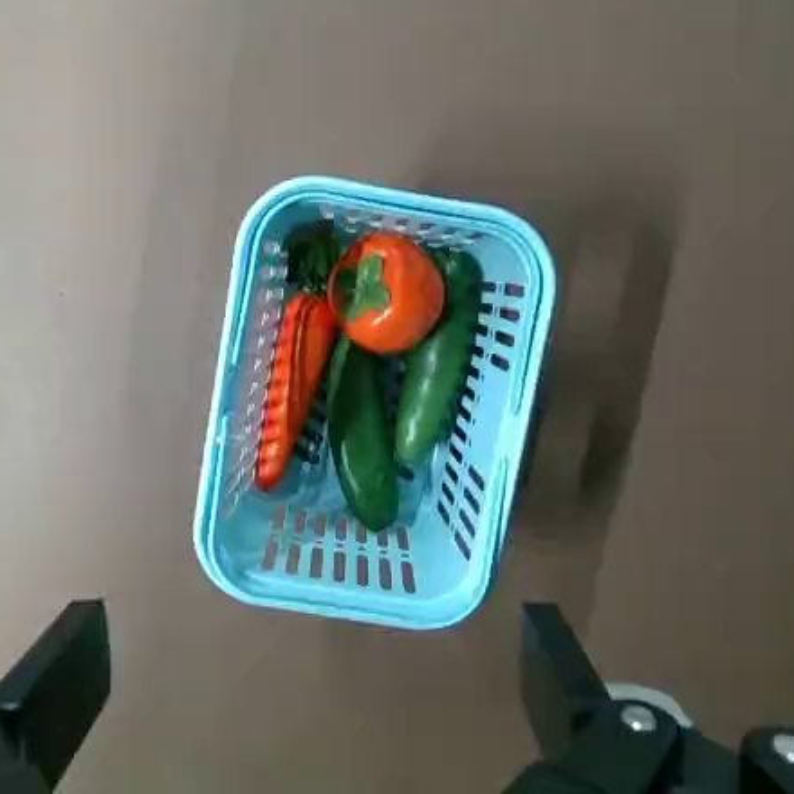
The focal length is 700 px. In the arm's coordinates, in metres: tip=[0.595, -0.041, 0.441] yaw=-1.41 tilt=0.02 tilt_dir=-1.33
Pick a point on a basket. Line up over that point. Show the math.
Basket: at (286, 549)
Where the gripper would land: (339, 375)
Offset right in the picture: about -0.040 m
Offset up in the picture: about -0.121 m
Picture right, in the arm's axes = (cos(yaw), sin(yaw)) = (cos(-1.41), sin(-1.41)) = (0.160, -0.987)
Picture up, in the arm's axes = (-sin(yaw), cos(yaw)) = (0.987, 0.160)
Move = offset right * picture right + offset up * picture up = -0.040 * (0.160, -0.987) + (-0.121) * (0.987, 0.160) = (-0.126, 0.020) m
New position = tip + move = (0.595, -0.041) + (-0.126, 0.020) = (0.469, -0.021) m
Length of the move = sqrt((-0.126)^2 + 0.020^2) = 0.128 m
Already lined up (within 0.02 m)? 0.128 >= 0.02, so no
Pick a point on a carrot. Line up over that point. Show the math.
Carrot: at (309, 325)
Where the gripper would land: (339, 375)
Offset right in the picture: about -0.023 m
Offset up in the picture: about 0.040 m
Picture right, in the arm's axes = (cos(yaw), sin(yaw)) = (cos(-1.41), sin(-1.41)) = (0.160, -0.987)
Picture up, in the arm's axes = (-sin(yaw), cos(yaw)) = (0.987, 0.160)
Move = offset right * picture right + offset up * picture up = -0.023 * (0.160, -0.987) + 0.040 * (0.987, 0.160) = (0.036, 0.029) m
New position = tip + move = (0.595, -0.041) + (0.036, 0.029) = (0.631, -0.012) m
Length of the move = sqrt(0.036^2 + 0.029^2) = 0.046 m
Already lined up (within 0.02 m)? 0.046 >= 0.02, so no
